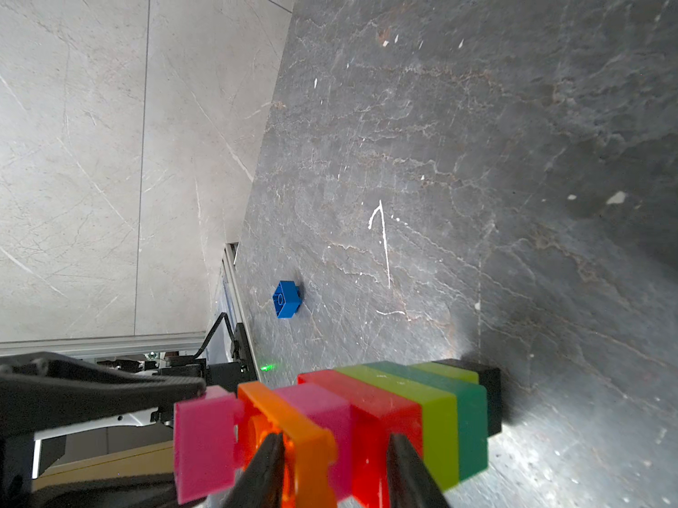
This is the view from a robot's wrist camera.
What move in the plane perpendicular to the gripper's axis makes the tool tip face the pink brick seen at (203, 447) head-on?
Move 5.5 cm left and 2.4 cm down.
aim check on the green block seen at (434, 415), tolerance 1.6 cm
Nope
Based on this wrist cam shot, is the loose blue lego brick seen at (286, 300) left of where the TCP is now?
Yep
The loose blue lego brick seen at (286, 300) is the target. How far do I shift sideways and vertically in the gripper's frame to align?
You'd move 6.8 cm left and 10.2 cm down.
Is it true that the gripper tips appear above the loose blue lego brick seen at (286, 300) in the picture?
Nope.
